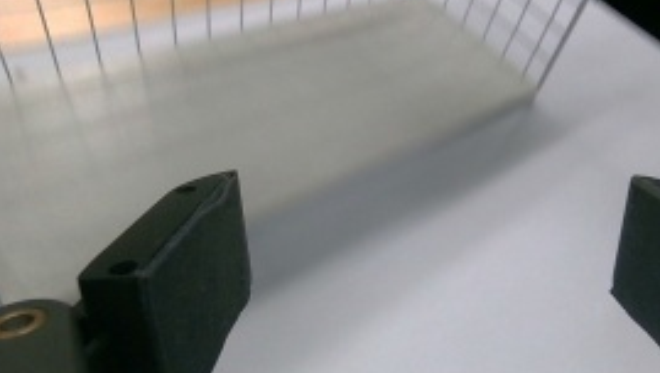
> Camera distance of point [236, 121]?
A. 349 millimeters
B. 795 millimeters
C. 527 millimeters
A
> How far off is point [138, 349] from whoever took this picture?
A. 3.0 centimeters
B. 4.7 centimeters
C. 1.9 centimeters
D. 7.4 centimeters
D
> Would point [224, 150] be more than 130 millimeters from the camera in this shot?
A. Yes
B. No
A
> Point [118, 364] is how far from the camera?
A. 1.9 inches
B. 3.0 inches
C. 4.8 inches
B
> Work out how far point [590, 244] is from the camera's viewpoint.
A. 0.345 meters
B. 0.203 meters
A
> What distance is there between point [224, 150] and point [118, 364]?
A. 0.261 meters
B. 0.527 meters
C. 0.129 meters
A
